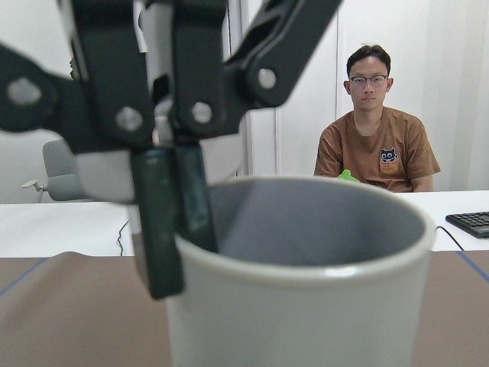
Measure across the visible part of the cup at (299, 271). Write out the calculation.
Real span ≈ 6.7 cm
Endpoints: (183, 271), (426, 271)
Span in pixels = 426 − 183 = 243 px
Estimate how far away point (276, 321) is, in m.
0.08
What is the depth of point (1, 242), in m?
1.06
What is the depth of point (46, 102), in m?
0.09
